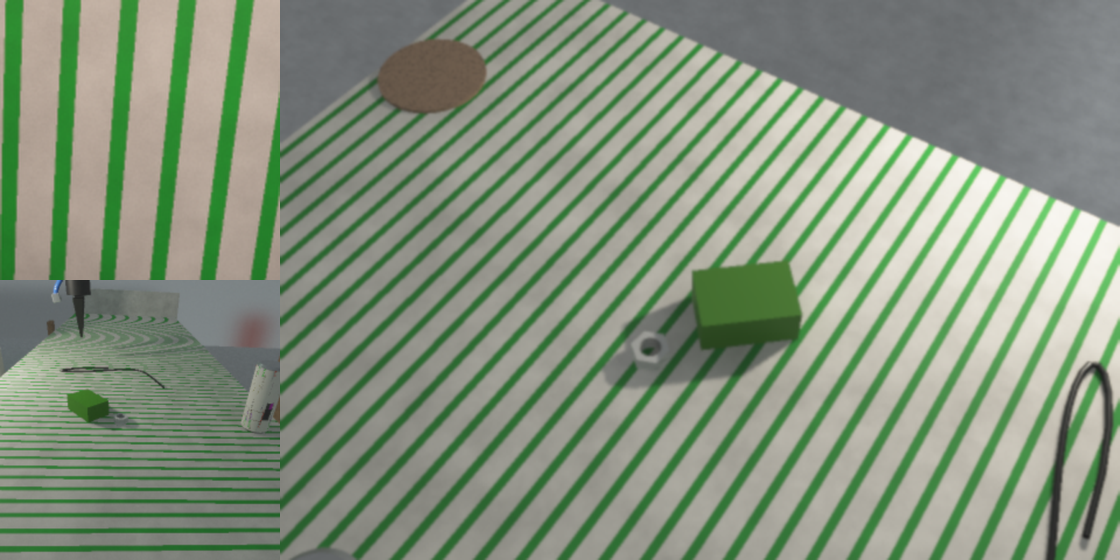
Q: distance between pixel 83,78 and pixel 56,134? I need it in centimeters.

~2.7 centimetres

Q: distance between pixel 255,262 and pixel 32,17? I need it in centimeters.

~14.0 centimetres

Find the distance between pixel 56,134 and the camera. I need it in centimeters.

~19.0 centimetres

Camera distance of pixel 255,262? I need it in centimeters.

~17.8 centimetres

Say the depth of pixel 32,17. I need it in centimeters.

~18.2 centimetres

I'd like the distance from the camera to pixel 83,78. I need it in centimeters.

~18.1 centimetres

